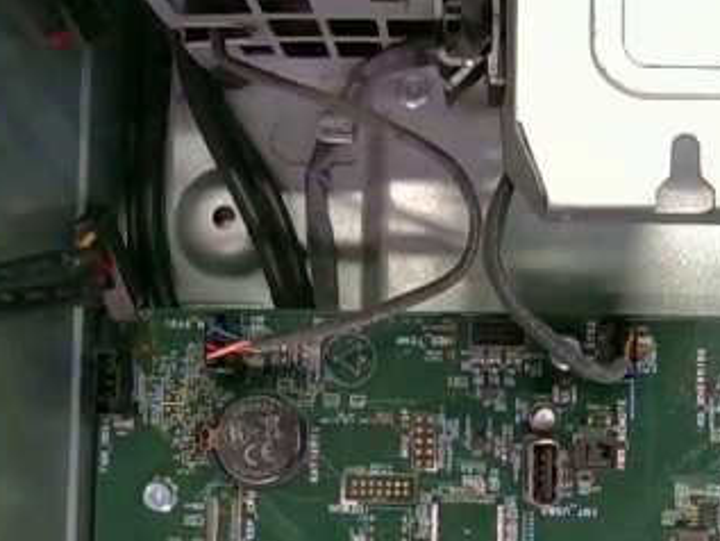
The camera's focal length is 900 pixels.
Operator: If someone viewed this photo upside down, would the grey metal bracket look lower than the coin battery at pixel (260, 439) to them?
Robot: Yes
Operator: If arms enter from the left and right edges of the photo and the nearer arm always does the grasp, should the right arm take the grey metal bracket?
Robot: Yes
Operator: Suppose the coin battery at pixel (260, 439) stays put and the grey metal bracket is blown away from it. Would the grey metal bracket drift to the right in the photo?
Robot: Yes
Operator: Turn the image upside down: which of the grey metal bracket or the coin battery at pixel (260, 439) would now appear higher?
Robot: The coin battery
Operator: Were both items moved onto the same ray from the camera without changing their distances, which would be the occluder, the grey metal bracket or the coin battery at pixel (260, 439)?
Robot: The grey metal bracket
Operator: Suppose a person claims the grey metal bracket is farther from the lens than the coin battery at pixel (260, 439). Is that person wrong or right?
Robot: Wrong
